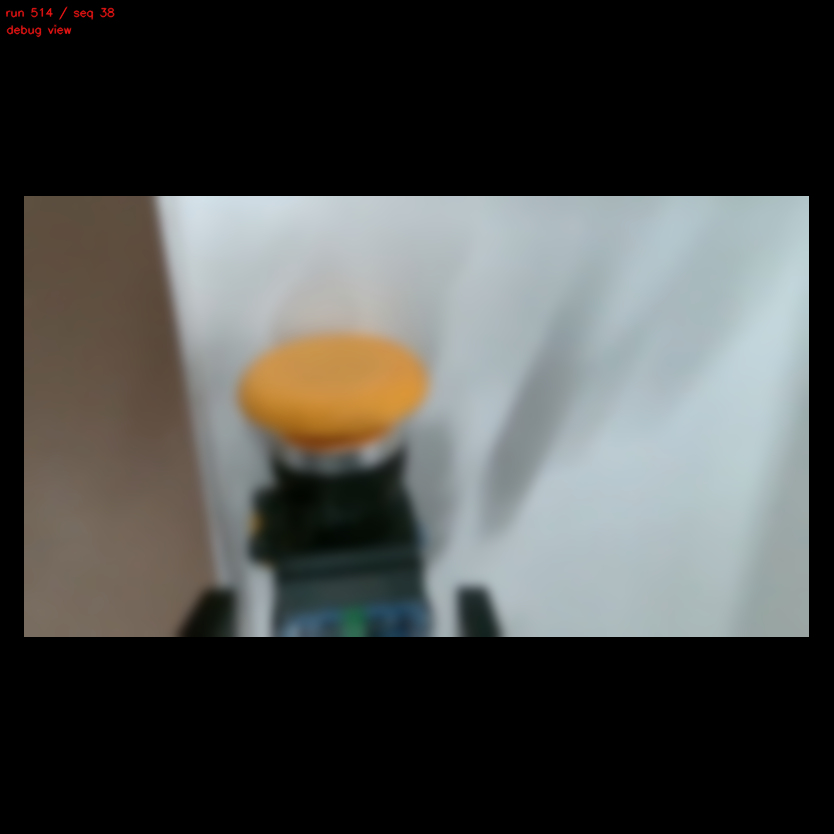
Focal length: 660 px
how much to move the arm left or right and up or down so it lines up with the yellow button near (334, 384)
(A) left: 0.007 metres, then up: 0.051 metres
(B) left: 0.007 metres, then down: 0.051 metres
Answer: (A)
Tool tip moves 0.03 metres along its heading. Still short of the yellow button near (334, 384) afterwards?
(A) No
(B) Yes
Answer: (B)
